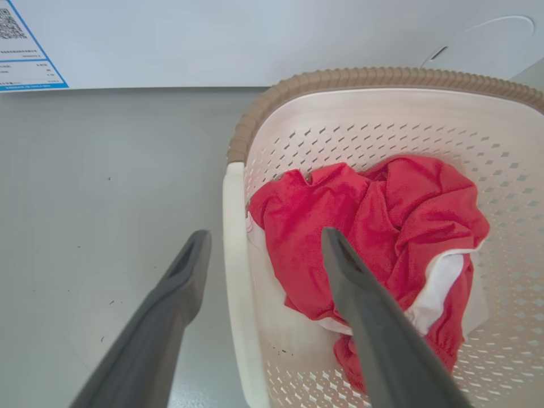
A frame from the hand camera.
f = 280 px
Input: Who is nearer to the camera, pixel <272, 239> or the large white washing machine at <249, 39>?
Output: The large white washing machine at <249, 39>.
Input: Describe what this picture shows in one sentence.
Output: A gripper is held over a white basket with a tan rim that has red and white fabric inside it, next to a white appliance-like object with a blue-edged label.
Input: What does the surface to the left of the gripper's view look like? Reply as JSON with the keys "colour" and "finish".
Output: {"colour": "grey", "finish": "smooth"}
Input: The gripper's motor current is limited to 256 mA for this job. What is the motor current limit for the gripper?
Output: 256 mA
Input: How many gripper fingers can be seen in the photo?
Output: Two gripper fingers can be seen.
